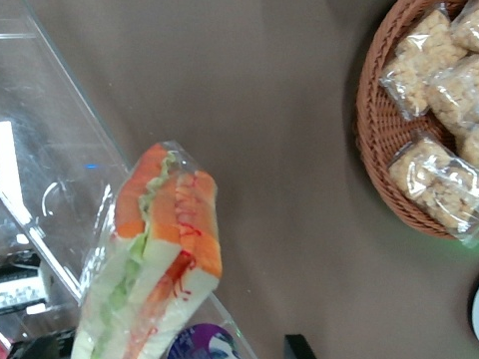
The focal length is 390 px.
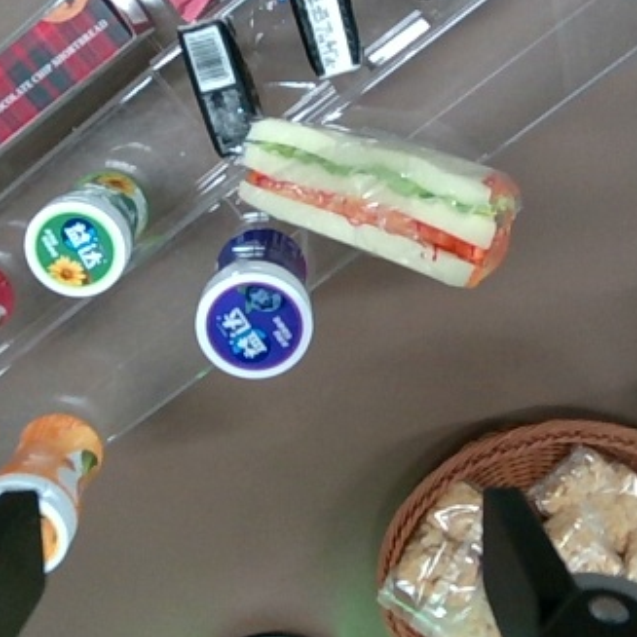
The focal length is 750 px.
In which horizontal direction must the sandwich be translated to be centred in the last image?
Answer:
Left
